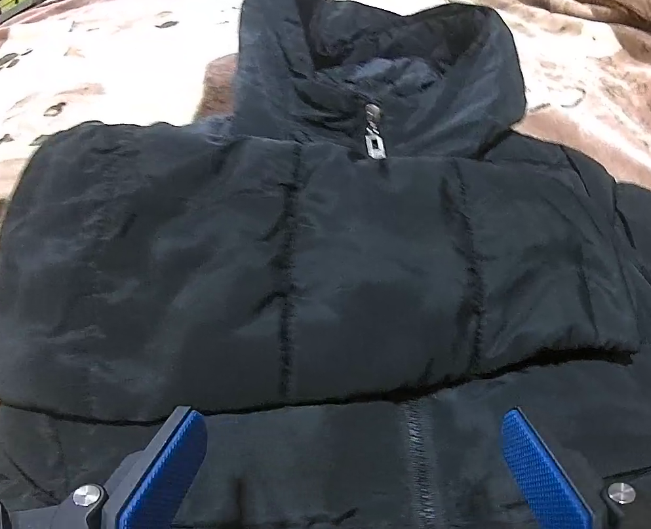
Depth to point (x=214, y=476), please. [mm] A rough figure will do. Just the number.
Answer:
148
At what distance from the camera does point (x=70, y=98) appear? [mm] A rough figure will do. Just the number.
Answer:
409
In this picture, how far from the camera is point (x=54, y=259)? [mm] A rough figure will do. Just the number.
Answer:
171
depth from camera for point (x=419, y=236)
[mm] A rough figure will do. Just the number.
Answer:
202
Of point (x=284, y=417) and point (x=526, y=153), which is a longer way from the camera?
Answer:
point (x=526, y=153)
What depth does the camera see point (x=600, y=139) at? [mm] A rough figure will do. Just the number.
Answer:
356
